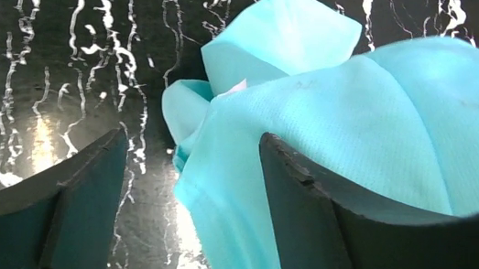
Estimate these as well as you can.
Q: How distant is the shirt near column 342, row 119 from the gripper fingertips in mm?
A: 68 mm
